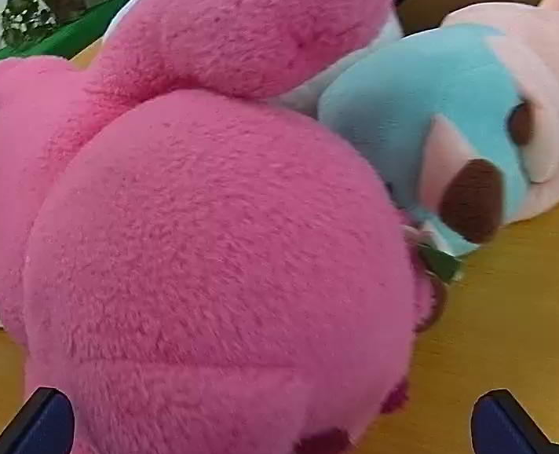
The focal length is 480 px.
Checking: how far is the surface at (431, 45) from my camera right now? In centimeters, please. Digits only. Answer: 18.2
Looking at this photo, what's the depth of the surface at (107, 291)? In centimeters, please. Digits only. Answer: 10.5
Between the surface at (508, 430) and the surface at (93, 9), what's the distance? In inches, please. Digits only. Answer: 65.4
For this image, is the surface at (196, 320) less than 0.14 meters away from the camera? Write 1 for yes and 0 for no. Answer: 1
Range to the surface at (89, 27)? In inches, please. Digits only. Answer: 53.6
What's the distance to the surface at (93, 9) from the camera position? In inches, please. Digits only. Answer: 55.3
